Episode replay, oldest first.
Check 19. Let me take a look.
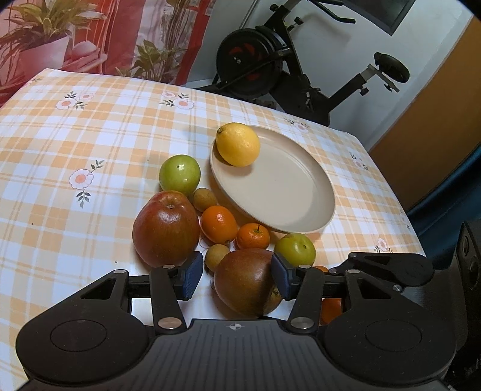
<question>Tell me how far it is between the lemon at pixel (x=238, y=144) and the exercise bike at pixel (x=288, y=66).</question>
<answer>110.0cm</answer>
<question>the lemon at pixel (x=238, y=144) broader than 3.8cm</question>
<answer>Yes</answer>
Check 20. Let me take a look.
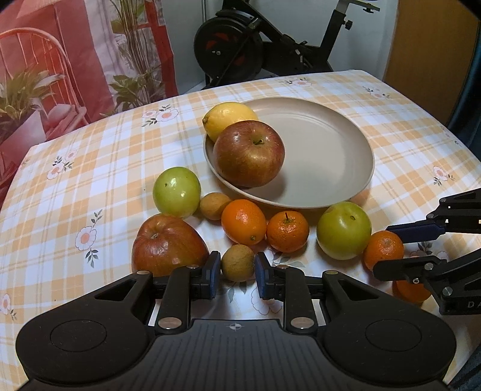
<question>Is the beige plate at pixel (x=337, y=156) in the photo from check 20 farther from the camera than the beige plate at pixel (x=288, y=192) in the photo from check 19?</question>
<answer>No</answer>
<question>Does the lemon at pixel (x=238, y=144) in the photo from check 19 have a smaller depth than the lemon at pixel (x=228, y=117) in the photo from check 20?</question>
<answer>No</answer>
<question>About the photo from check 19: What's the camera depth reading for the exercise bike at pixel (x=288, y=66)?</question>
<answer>107.0cm</answer>
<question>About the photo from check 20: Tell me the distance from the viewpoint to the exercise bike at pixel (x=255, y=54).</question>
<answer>105.0cm</answer>
